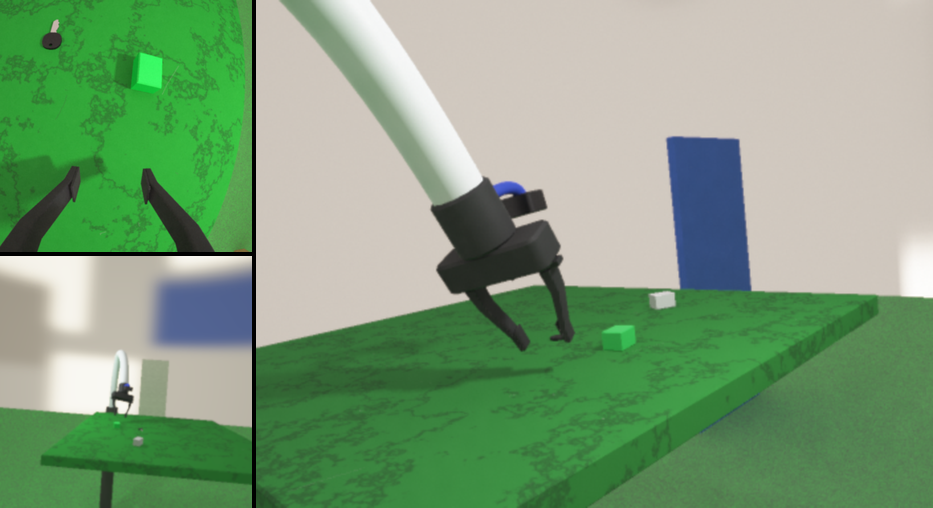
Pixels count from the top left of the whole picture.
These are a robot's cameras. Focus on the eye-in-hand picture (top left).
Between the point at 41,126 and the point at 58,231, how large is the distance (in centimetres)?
11.2

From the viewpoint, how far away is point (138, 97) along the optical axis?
175 millimetres

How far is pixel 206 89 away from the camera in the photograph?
0.202m

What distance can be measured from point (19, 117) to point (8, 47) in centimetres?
8.5

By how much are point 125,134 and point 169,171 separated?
6.4cm

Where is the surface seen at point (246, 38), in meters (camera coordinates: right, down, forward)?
(1.518, -1.048, 1.514)

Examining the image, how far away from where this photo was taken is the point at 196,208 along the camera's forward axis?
185 mm

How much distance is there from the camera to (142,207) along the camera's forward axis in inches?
6.56

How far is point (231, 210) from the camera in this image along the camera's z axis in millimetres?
1212

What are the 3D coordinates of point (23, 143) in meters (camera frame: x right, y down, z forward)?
(-0.098, 0.017, 0.141)

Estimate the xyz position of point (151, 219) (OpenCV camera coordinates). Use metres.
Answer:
(0.031, 0.104, 0.168)

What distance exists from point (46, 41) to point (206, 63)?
0.676 ft

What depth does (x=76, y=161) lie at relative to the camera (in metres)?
0.154

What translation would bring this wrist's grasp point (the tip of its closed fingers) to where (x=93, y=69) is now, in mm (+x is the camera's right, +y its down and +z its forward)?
(-21, -98, 36)

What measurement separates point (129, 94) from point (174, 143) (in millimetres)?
73

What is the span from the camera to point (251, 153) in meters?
1.320

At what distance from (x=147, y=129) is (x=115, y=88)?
0.176 feet

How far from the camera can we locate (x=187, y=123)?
189mm

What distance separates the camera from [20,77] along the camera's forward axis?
0.145 m
